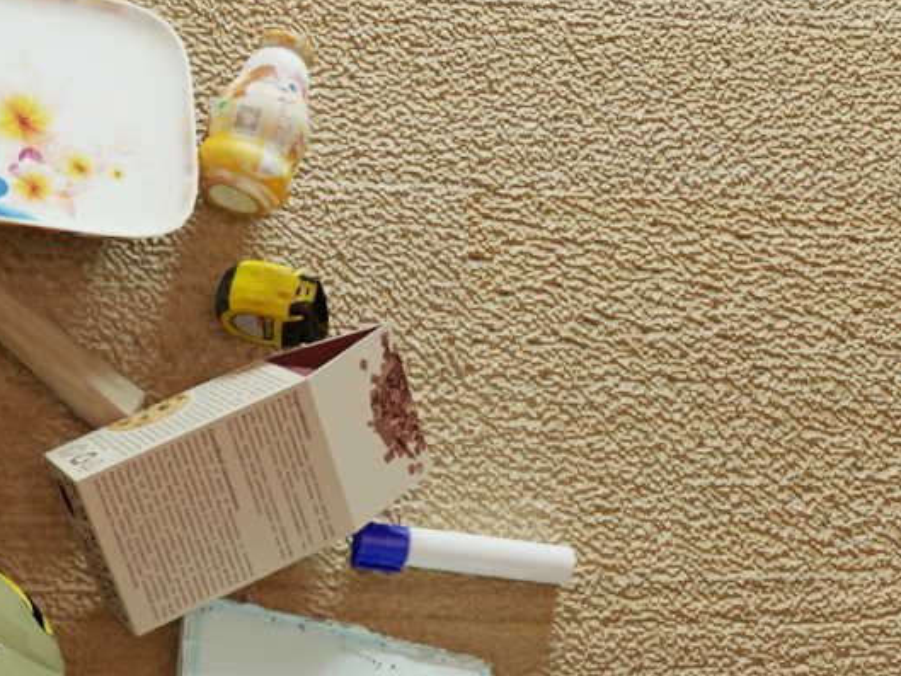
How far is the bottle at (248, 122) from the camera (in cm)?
93.7
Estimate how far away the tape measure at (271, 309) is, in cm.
91.7
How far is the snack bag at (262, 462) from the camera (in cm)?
87.8
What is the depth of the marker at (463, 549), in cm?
93.8
